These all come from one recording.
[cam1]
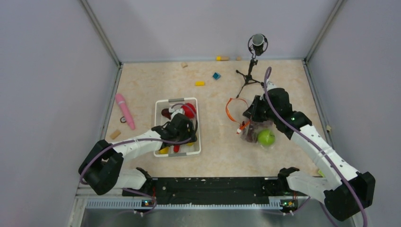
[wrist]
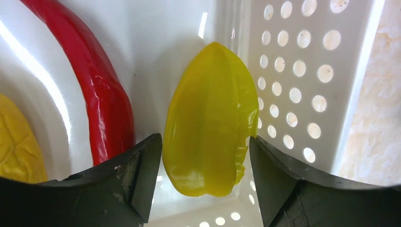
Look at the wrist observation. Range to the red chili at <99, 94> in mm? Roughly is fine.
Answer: 108
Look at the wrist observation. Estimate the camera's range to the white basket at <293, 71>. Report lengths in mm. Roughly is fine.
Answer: 113
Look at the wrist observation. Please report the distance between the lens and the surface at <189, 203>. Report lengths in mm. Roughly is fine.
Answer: 183
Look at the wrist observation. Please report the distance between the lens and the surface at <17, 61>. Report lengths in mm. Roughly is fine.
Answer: 111
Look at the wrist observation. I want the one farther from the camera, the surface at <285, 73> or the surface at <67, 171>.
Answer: surface at <67, 171>
